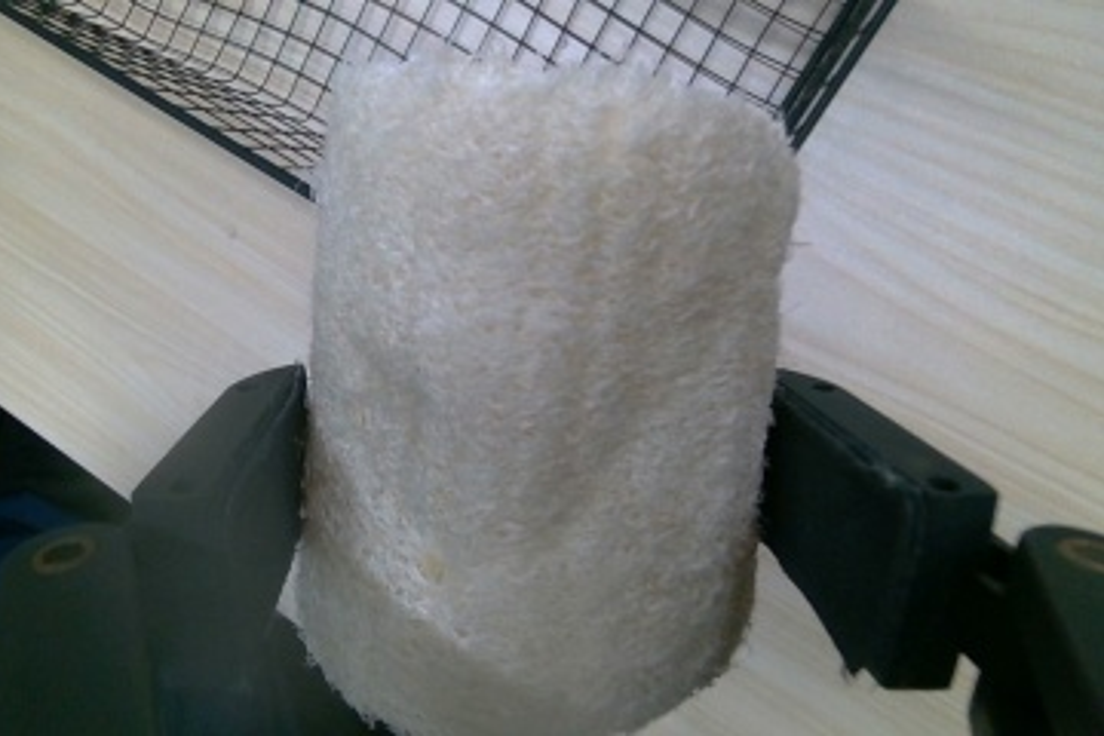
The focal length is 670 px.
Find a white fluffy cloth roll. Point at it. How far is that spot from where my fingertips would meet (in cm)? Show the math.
Where the fingertips would meet: pixel (517, 406), depth ~ 11.2 cm
White fluffy cloth roll: pixel (559, 207), depth ~ 6.2 cm
Forward = object depth - fingertip depth = 6.2 - 11.2 = -5.0 cm
Right of the fingertips ~ 0.0 cm
Down from the fingertips ~ -2.1 cm
Distance = sqrt(forward**2 + right**2 + down**2) = sqrt((-5.0)**2 + 0.0**2 + (-2.1)**2) = 5.4 cm
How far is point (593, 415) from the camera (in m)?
0.068
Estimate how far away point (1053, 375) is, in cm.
21.7
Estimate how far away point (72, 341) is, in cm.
33.6
